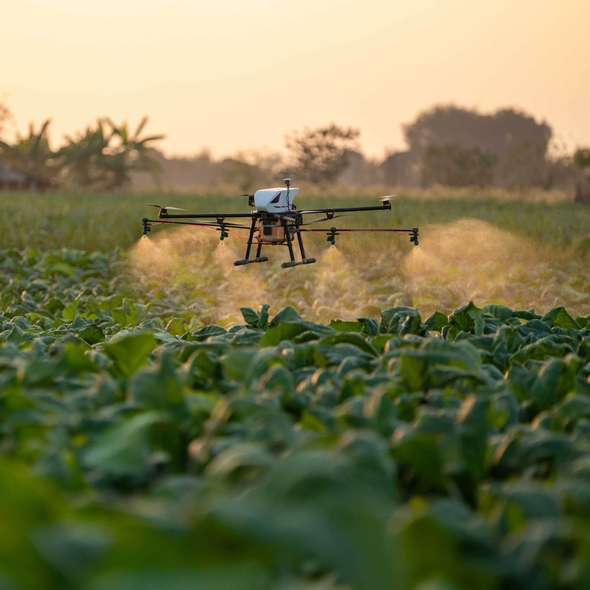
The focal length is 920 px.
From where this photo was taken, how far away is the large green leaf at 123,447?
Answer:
around 303 centimeters
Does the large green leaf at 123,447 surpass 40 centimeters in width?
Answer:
no
